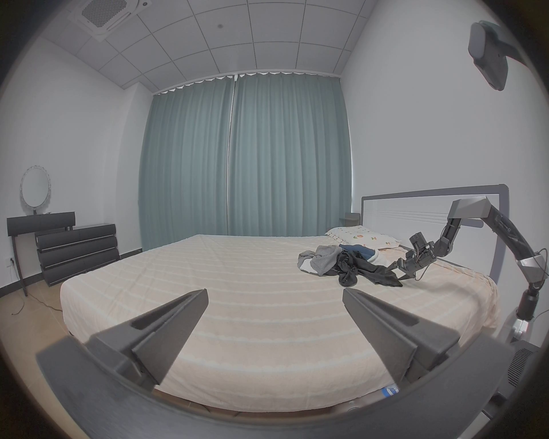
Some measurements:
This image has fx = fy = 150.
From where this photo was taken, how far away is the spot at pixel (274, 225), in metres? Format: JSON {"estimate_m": 1.952}
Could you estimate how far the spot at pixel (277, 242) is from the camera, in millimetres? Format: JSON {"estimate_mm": 1355}
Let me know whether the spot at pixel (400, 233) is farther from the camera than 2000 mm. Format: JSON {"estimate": false}
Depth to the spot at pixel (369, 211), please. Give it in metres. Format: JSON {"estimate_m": 1.449}
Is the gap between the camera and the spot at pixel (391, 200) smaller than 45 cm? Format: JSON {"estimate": false}
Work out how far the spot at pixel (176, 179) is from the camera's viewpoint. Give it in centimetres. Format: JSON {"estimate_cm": 192.4}
